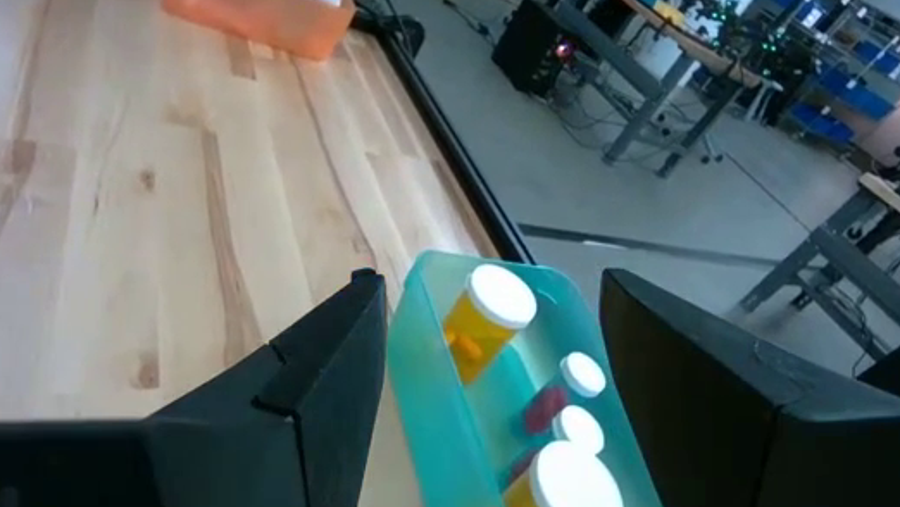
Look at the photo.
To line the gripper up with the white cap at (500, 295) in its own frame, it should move 17 mm right and 116 mm down.
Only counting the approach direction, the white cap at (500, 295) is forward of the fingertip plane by 203 mm.
